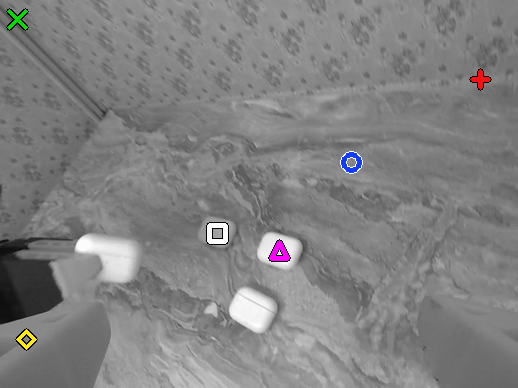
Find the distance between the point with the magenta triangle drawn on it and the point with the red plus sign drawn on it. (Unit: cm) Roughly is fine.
Around 40 cm, point to point.

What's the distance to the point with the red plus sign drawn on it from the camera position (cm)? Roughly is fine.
47 cm.

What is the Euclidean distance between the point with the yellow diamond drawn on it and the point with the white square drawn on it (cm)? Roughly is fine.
It's about 40 cm.

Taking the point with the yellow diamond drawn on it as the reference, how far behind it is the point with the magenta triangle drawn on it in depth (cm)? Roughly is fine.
About 35 cm further away.

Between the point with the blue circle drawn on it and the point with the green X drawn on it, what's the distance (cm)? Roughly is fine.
Roughly 77 cm.

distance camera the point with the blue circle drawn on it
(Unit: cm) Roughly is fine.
It's about 48 cm away.

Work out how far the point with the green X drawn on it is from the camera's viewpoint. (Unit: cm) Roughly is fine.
The point with the green X drawn on it sits about 68 cm away.

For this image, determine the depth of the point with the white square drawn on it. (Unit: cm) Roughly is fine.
It's about 47 cm away.

